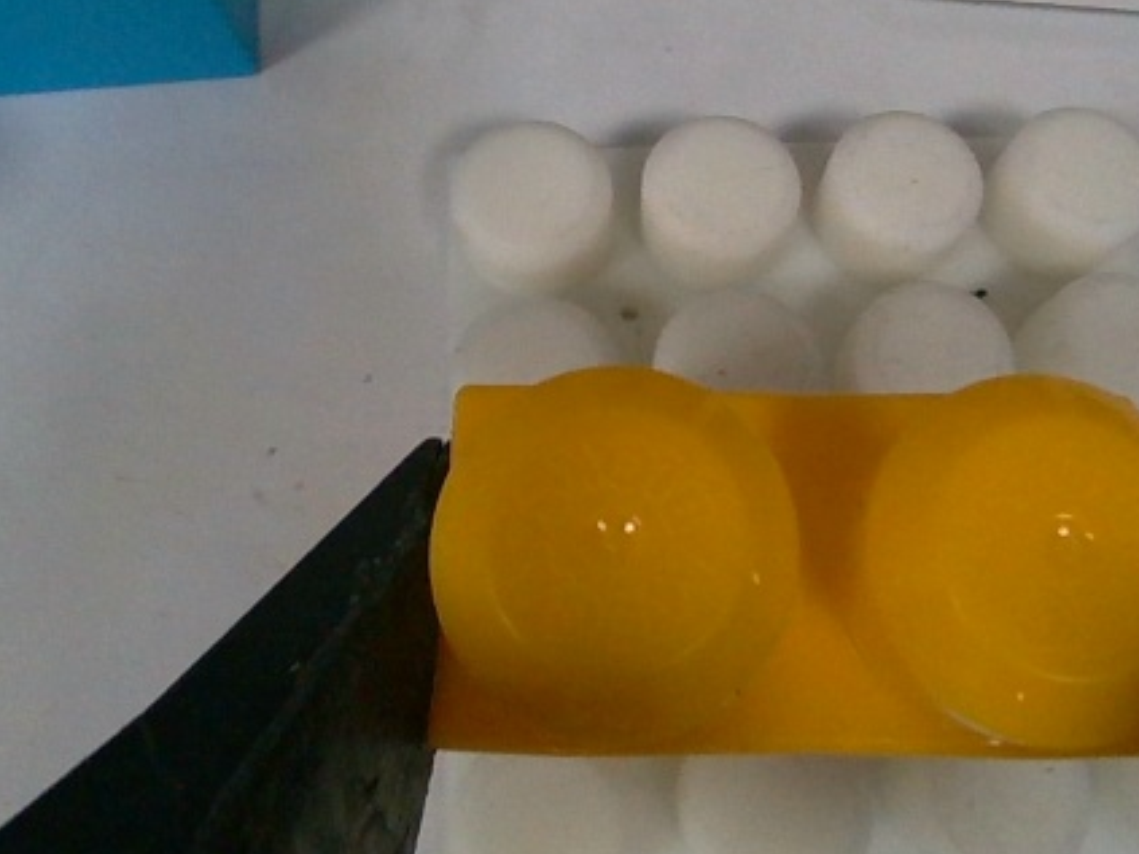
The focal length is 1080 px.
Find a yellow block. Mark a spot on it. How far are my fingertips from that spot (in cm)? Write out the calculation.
Where the fingertips would meet: at (789, 483), depth ≈ 10.2 cm
Yellow block: at (981, 569), depth ≈ 7.5 cm
Ahead = object depth - fingertip depth = 7.5 - 10.2 = -2.7 cm
Right of the fingertips ≈ 1.1 cm
Down from the fingertips ≈ 0.1 cm
Total distance = √(ahead² + right² + down²) = √((-2.7)² + 1.1² + 0.1²) = 2.9 cm
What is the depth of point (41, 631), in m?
0.165
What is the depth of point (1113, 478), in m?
0.077
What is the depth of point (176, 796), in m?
0.060
